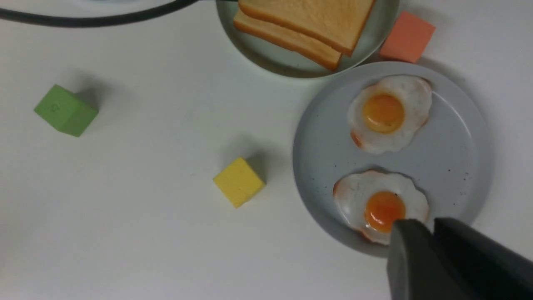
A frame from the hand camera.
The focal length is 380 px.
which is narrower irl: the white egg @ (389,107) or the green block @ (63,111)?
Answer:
the green block
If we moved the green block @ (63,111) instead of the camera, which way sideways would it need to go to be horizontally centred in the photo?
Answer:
right
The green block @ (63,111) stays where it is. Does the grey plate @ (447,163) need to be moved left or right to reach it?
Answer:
left
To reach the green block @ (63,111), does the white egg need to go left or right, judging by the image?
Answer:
left
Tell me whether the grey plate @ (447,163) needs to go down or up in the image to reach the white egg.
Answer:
up
